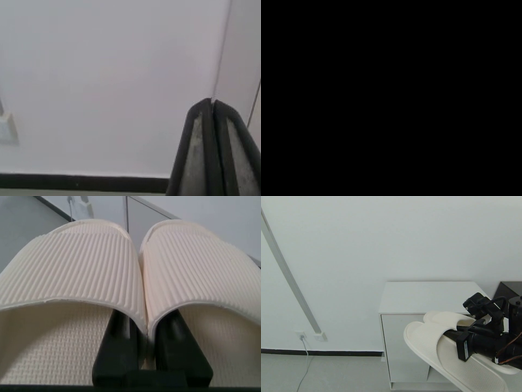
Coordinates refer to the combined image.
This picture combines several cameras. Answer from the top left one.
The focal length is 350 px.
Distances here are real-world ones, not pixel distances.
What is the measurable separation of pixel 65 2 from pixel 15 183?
640 millimetres

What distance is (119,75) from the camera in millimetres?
875

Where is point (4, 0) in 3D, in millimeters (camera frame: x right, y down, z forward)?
(-256, -201, 790)

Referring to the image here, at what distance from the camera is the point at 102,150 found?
1.045m

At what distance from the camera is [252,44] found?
556mm

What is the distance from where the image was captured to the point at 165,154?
1.033 metres

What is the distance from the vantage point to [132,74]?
869mm

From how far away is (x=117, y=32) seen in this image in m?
0.809

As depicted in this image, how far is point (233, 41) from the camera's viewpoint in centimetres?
69.0

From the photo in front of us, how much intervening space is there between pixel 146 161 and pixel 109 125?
0.177 m

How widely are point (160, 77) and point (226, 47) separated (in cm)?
18.5

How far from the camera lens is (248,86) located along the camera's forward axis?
56.4 centimetres

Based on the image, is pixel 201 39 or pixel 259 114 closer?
pixel 259 114

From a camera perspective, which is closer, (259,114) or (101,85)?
(259,114)

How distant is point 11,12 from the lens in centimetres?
80.5

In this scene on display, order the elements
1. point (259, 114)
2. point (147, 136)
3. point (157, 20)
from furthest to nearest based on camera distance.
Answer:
1. point (147, 136)
2. point (157, 20)
3. point (259, 114)

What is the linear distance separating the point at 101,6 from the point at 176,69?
0.225m

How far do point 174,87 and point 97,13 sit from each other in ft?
0.843

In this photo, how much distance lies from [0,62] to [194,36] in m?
0.460

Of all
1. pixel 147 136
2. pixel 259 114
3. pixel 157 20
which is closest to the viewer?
pixel 259 114

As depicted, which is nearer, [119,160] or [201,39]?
[201,39]

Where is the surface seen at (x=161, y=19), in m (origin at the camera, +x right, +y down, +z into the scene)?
(0.071, -0.171, 0.778)

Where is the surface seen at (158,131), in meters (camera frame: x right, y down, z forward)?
(0.080, 0.094, 0.980)
